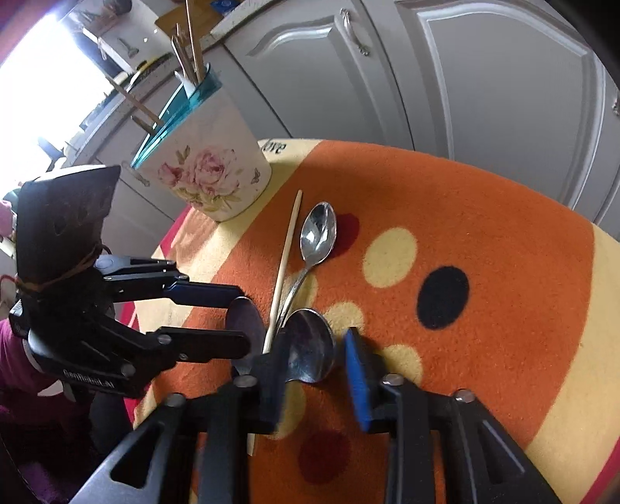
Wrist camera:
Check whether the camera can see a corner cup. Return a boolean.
true
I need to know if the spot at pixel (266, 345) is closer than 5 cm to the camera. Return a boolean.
false
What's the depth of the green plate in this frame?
I'd need a view that shows the green plate, and this one doesn't.
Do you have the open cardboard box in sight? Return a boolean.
false
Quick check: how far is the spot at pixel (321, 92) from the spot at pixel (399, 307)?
56.7 cm
